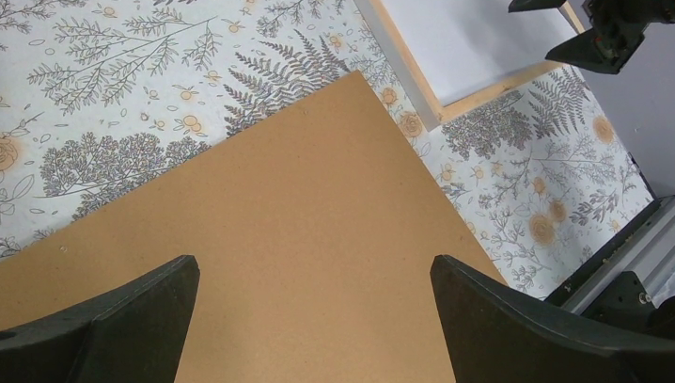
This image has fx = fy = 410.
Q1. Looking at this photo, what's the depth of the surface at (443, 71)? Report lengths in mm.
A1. ~489 mm.

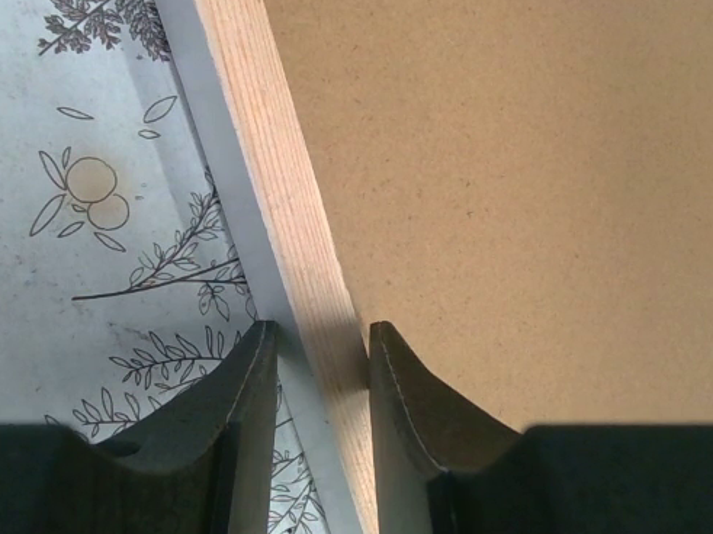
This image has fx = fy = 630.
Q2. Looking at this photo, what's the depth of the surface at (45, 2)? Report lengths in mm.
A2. ~122 mm.

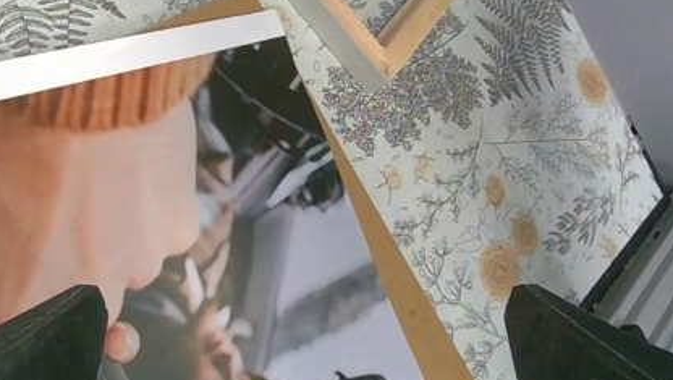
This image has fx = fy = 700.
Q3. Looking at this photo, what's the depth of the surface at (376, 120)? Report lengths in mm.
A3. ~431 mm.

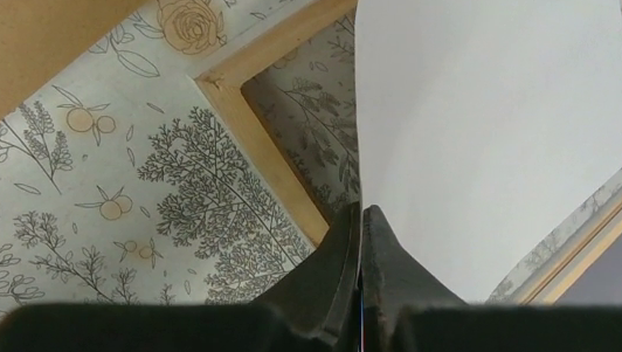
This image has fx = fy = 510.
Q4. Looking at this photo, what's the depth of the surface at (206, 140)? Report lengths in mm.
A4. ~271 mm.

